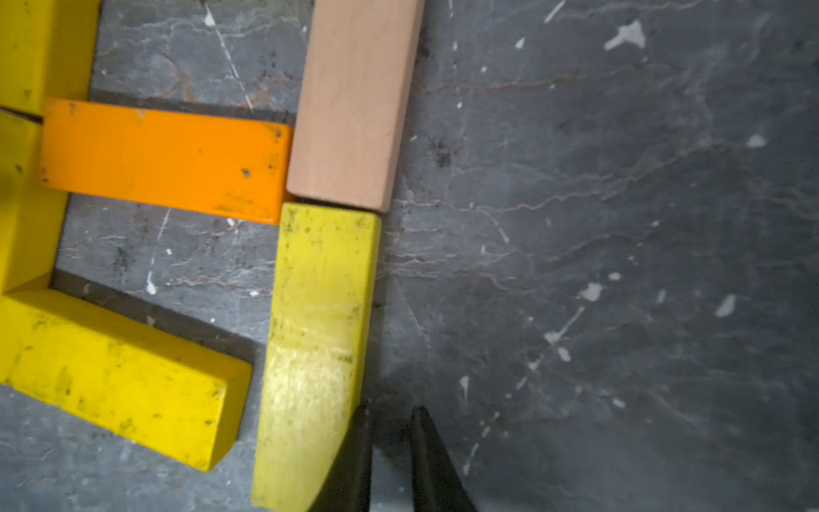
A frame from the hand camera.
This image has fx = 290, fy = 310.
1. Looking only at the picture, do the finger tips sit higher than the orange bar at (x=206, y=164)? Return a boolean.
False.
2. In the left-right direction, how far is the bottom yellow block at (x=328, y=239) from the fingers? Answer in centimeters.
Left: 2cm.
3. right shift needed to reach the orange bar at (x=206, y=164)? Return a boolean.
False
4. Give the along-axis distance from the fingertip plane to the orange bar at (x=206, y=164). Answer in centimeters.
3cm.
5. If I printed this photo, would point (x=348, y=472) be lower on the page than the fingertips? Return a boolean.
True.
